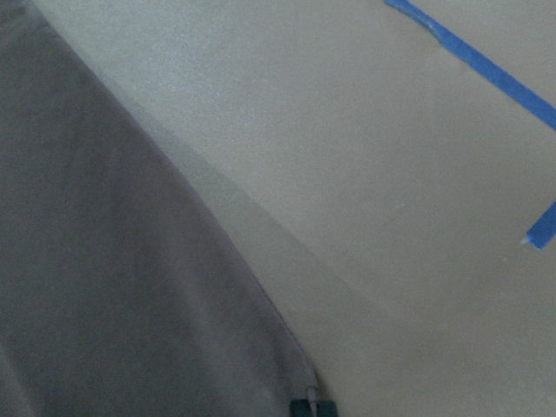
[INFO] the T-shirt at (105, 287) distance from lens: 8.3 inches
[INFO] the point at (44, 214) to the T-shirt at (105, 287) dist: 2.3 inches
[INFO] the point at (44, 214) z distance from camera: 8.9 inches
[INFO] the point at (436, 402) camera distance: 7.2 inches
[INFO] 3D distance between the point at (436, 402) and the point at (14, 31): 12.8 inches
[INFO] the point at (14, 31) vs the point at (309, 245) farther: the point at (14, 31)
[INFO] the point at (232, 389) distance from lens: 7.6 inches
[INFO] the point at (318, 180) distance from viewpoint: 8.4 inches
